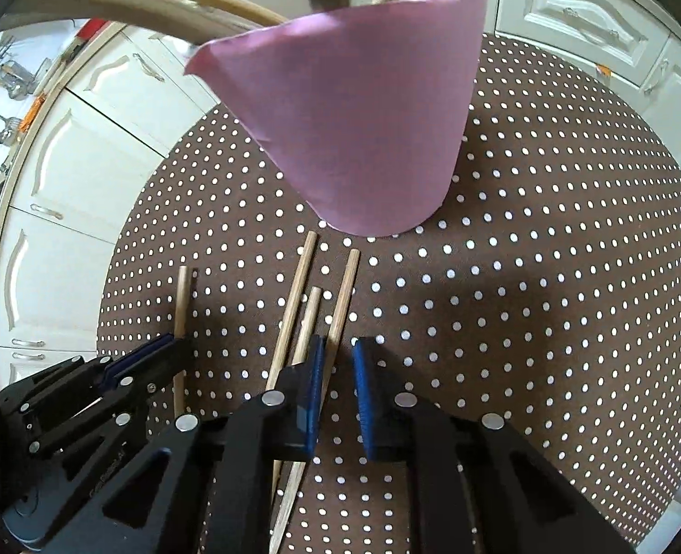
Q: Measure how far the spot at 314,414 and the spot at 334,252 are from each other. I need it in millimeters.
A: 71
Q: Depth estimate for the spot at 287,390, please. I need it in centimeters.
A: 8.0
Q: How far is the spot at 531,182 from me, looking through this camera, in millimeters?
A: 107
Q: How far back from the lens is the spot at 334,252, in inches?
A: 4.8
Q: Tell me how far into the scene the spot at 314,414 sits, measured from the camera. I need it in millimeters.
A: 72
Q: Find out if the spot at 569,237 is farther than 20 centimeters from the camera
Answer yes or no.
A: no
